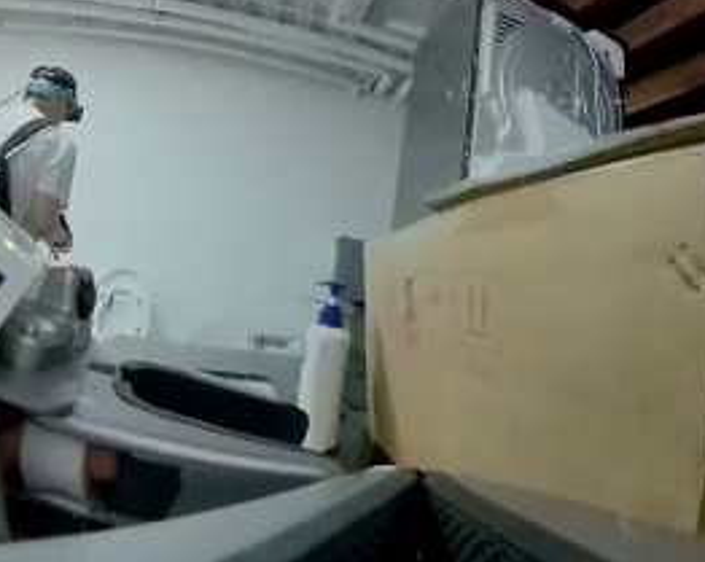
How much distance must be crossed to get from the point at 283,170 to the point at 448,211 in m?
2.518

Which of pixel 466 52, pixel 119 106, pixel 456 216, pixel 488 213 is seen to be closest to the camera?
pixel 488 213

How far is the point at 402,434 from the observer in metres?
0.397

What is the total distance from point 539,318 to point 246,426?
0.159 m

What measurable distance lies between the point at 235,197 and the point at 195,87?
0.792 metres

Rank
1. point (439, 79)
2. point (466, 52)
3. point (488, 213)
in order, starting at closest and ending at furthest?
point (488, 213) < point (466, 52) < point (439, 79)

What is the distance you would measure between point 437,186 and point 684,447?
0.977 meters

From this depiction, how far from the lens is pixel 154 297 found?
2462 mm

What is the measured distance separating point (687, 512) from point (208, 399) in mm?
213

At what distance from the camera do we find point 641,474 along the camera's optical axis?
130 millimetres

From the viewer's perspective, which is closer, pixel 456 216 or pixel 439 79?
pixel 456 216

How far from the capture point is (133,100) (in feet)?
7.952

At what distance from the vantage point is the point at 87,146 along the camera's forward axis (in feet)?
7.767

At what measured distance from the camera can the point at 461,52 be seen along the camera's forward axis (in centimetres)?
98.0

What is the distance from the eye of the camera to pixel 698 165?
0.107 m

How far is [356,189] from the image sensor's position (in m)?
2.782

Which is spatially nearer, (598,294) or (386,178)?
(598,294)

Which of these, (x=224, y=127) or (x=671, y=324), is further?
(x=224, y=127)

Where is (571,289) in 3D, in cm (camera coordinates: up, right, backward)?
(-0.4, 10.0, -17.0)

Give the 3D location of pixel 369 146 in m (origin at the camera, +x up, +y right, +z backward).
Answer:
(0.954, 0.110, -2.814)

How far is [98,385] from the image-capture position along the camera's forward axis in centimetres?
13.6

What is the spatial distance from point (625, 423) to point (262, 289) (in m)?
2.561

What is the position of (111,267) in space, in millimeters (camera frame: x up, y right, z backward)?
(79, -1486, -2401)
